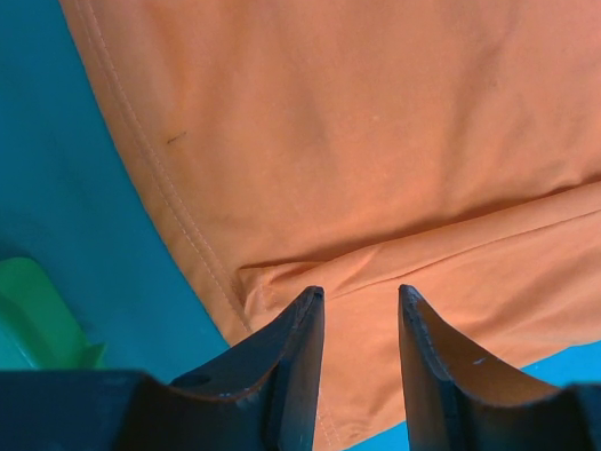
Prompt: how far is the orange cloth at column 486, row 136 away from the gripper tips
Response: 4.5 inches

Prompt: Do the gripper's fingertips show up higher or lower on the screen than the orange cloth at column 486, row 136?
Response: lower

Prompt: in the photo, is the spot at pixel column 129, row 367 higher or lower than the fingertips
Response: lower

